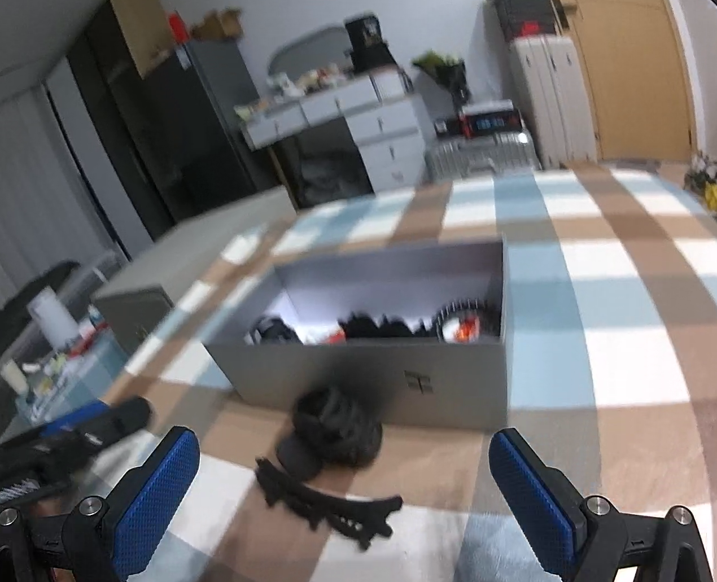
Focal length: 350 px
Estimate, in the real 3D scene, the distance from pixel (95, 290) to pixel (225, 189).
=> 3.4 ft or so.
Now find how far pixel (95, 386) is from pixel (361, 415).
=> It comes to 2.9 ft.
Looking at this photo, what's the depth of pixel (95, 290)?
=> Estimated at 4.5 ft.
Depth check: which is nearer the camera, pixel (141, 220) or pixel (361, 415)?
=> Pixel (361, 415) sits closer.
